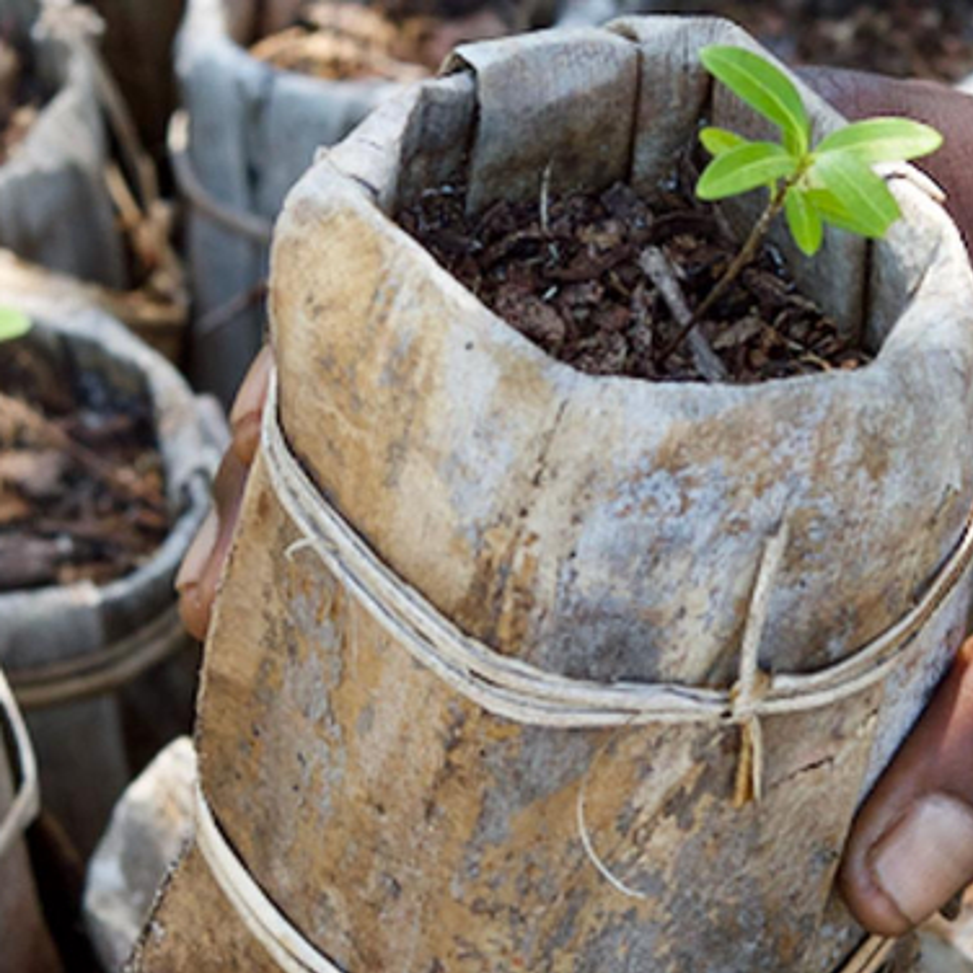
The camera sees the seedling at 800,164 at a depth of 39.0 centimeters.
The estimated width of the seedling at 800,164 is 3.8 centimeters.
